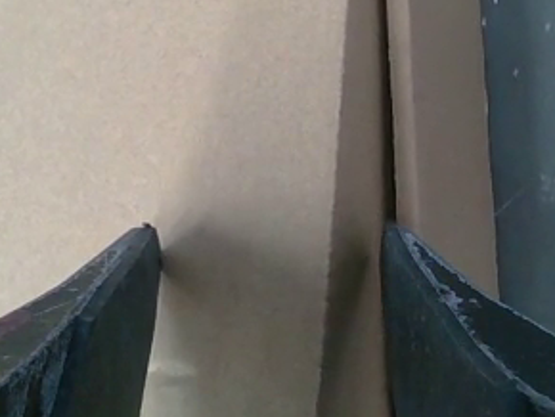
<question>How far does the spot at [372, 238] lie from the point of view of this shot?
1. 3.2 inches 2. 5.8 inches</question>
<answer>2. 5.8 inches</answer>
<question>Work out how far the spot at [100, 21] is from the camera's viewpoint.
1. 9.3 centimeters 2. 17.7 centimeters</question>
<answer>2. 17.7 centimeters</answer>
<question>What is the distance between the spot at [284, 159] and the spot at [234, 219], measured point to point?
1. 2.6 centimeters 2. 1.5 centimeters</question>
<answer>2. 1.5 centimeters</answer>
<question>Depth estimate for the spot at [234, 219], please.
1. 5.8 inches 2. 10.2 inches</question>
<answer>1. 5.8 inches</answer>
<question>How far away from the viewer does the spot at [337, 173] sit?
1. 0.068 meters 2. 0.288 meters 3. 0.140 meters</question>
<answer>3. 0.140 meters</answer>
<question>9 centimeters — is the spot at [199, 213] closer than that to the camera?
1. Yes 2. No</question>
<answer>2. No</answer>
